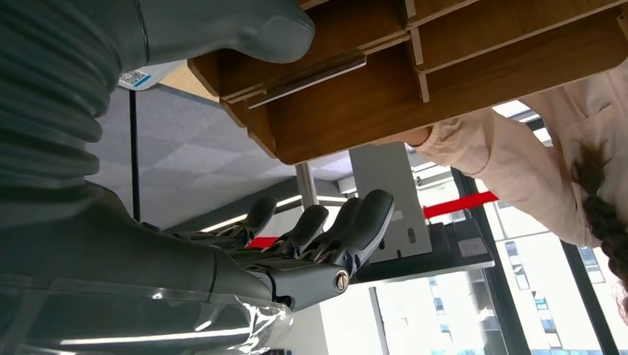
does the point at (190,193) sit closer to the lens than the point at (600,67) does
no
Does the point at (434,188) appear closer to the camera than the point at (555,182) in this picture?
no
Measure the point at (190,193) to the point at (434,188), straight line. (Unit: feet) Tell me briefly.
Approximately 9.2ft.
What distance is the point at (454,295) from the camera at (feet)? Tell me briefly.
Somewhere near 11.3ft.
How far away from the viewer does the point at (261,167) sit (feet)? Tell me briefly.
9.4ft from the camera.
